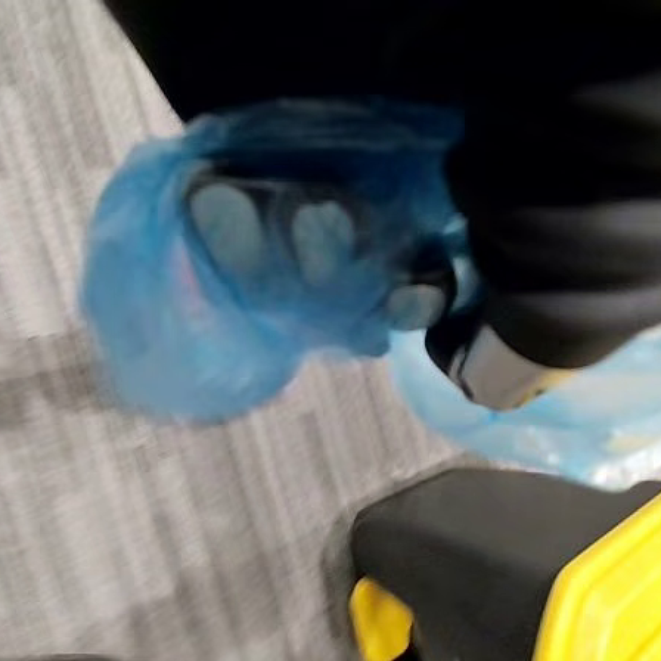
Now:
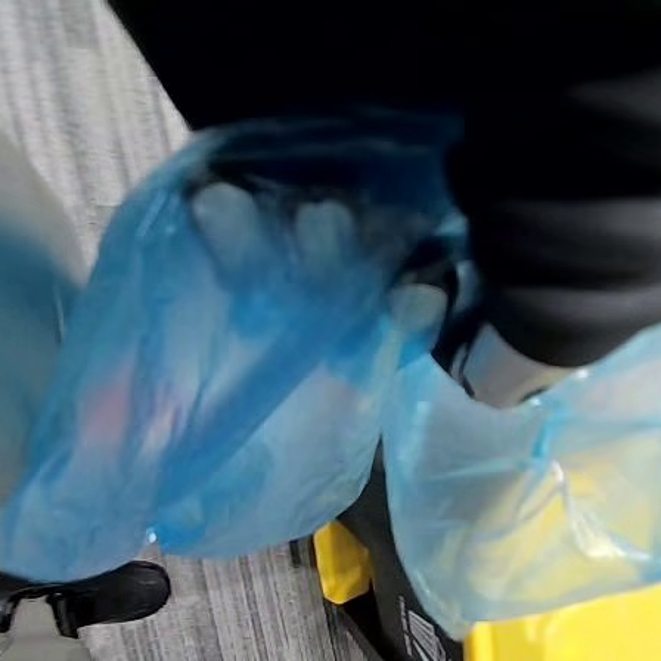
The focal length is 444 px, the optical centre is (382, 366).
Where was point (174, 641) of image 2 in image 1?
out of view
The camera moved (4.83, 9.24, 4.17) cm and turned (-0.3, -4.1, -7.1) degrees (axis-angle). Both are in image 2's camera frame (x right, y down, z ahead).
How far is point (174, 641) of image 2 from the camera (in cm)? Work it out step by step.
Match in image 1: out of view, so can't triangulate
Depth by eye ≈ 60.9 cm
